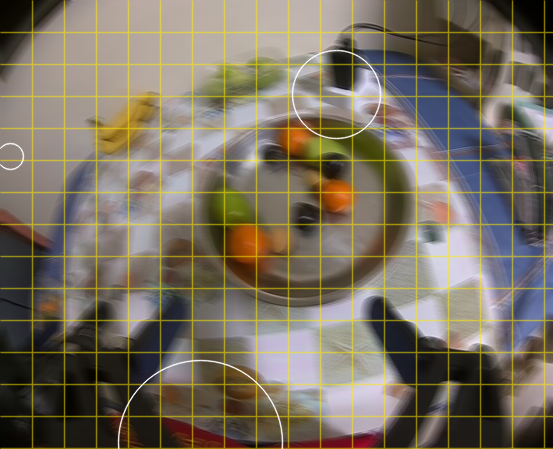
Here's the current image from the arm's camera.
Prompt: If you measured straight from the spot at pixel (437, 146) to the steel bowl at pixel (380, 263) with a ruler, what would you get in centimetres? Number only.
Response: 21.7

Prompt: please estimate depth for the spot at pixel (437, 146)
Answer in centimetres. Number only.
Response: 21.9

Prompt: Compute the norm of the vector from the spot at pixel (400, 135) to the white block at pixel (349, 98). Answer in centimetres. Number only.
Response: 9.6

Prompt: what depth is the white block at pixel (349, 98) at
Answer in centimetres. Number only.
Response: 25.8

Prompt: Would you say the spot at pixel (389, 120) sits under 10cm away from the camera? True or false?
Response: False

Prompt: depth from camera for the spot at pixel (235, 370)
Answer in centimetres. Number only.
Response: 18.6

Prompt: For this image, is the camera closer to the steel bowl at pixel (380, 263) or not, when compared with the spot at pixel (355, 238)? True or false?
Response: True

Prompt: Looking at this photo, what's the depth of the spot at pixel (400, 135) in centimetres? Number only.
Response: 23.9

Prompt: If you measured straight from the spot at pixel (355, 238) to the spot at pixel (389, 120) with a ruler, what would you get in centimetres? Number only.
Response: 20.5

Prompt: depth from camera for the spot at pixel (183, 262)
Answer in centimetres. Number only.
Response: 24.8

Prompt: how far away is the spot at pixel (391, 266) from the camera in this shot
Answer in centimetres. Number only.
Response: 15.9

